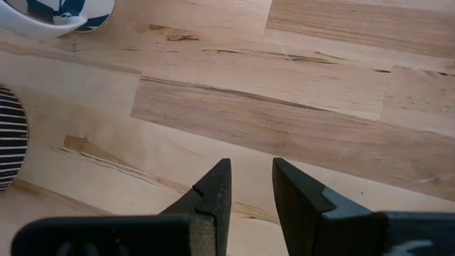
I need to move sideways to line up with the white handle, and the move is 14 centimetres left.
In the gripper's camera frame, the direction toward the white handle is up.
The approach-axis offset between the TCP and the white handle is 7 centimetres.
